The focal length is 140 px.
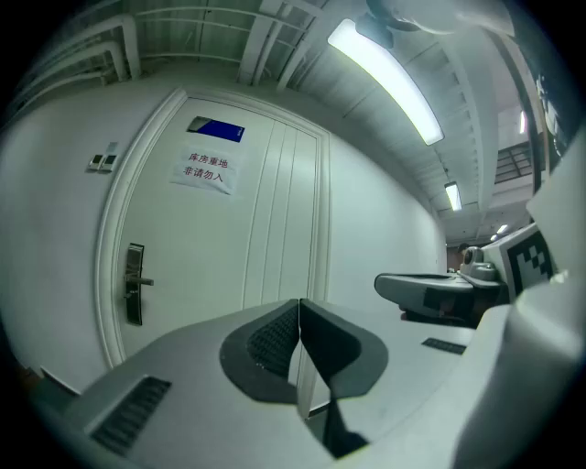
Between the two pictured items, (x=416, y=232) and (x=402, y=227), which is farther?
(x=416, y=232)

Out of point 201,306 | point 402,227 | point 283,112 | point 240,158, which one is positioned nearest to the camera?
point 201,306

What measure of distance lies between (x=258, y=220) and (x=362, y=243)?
27.75 inches

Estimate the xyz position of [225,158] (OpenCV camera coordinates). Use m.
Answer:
(-0.344, -0.371, 0.588)

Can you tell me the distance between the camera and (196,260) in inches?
19.18

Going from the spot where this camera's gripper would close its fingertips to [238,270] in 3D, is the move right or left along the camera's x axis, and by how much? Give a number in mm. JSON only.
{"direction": "left", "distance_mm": 255}

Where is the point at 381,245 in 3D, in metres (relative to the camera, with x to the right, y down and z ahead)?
(0.694, 0.102, 1.017)

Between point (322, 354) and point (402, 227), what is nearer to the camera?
point (322, 354)

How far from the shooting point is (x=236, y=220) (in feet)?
1.918

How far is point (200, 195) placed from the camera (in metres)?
0.523

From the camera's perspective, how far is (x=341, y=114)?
106.4cm

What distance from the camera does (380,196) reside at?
3.664 ft

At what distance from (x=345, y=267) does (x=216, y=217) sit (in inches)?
29.64

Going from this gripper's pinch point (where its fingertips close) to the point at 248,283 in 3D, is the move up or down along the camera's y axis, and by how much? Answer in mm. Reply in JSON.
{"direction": "down", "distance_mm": 167}

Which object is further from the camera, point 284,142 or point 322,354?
point 284,142

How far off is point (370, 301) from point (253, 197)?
103.8cm

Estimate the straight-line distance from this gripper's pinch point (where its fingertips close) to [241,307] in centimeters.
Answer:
56.3

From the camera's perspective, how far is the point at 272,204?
671 mm

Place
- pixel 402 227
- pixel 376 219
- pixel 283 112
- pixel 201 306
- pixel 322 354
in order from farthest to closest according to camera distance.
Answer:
pixel 402 227, pixel 376 219, pixel 283 112, pixel 201 306, pixel 322 354

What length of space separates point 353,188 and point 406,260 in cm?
102.1

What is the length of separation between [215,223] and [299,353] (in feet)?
2.506

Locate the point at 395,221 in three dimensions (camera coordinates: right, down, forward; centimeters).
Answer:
(97.5, -12.1, 118.8)

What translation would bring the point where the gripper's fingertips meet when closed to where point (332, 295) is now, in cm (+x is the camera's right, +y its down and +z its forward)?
(20.5, 30.4, 63.3)

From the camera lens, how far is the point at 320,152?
0.866 metres

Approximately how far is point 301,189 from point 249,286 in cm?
57.2

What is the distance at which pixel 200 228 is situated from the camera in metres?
0.512

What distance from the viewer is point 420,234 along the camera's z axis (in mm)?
1544
